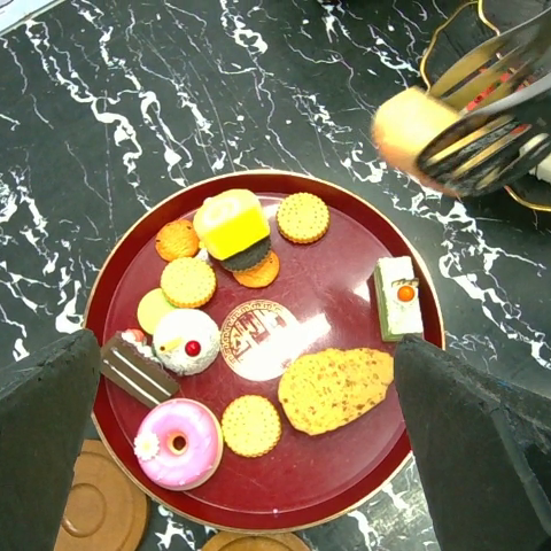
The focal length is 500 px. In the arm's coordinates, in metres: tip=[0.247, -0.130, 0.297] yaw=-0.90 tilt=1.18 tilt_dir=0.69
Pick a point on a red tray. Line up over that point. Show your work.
Red tray: pixel (280, 493)
Spot straight below the gripper: (268, 400)
Gap right in the picture ≈ 0.008 m
Gap up in the picture ≈ -0.072 m
Picture right, in the arm's axes = (cos(yaw), sin(yaw)) = (cos(-0.90), sin(-0.90)) = (0.622, -0.783)
Picture up, in the arm's axes = (-sin(yaw), cos(yaw)) = (0.783, 0.622)
Move = gap right × picture right + gap up × picture up = 0.008 × (0.622, -0.783) + (-0.072) × (0.783, 0.622) = (-0.051, -0.051) m
Goal = tip + move = (0.247, -0.130) + (-0.051, -0.051) = (0.196, -0.181) m
Distance to move = √((-0.051)² + (-0.051)²) = 0.072 m
Lined up before moving (within 0.02 m)? 0.072 ≥ 0.02, so no
